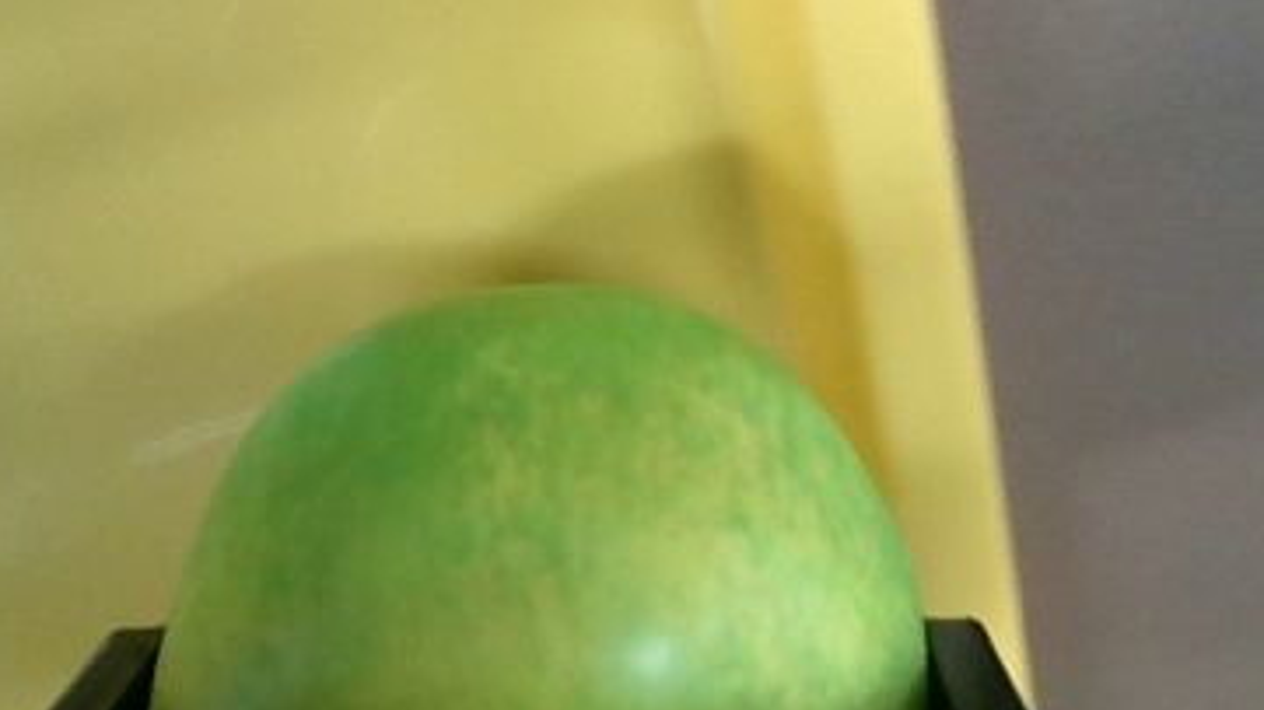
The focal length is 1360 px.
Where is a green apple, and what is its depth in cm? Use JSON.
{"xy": [547, 652], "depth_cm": 11.4}
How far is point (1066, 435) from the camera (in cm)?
20.8
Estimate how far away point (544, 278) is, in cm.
19.0
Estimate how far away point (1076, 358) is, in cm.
20.3
